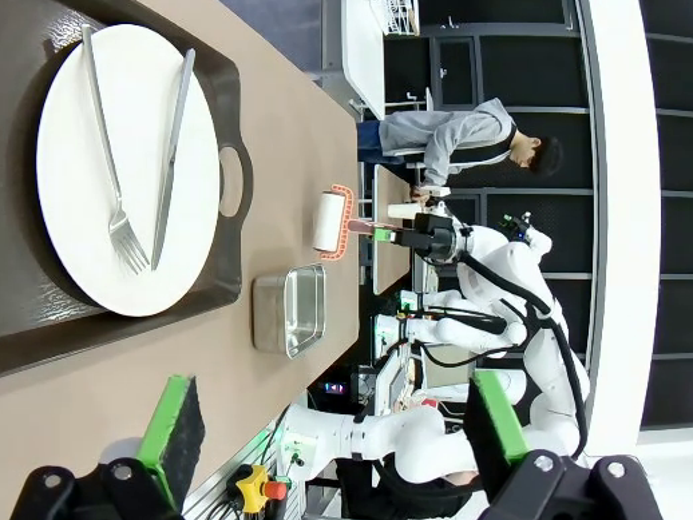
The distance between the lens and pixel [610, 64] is 383.0 centimetres.
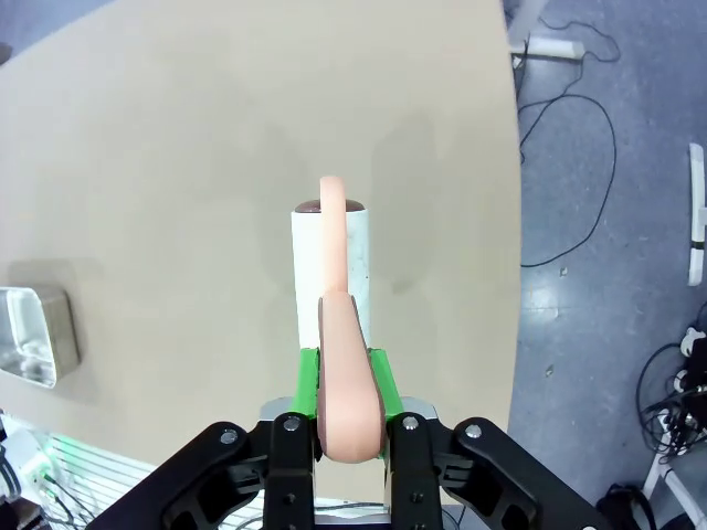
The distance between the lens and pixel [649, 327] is 115.4 centimetres.
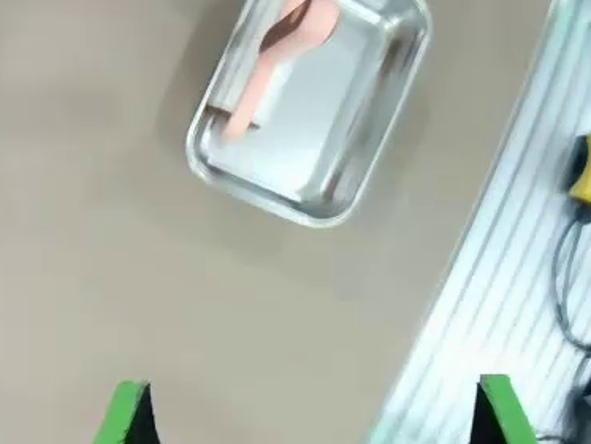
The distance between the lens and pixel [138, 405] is 12.6 centimetres.
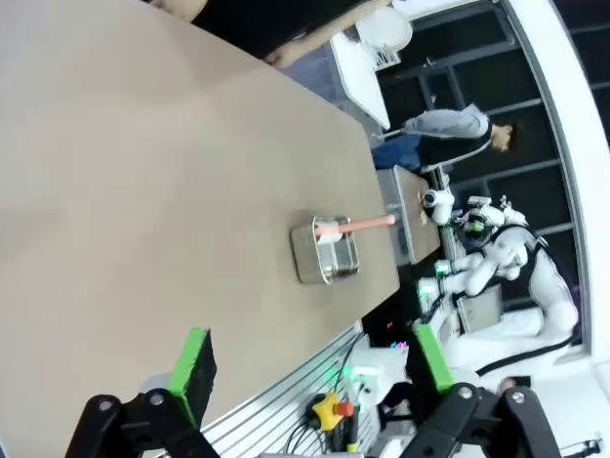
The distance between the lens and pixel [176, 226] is 42.0 centimetres.
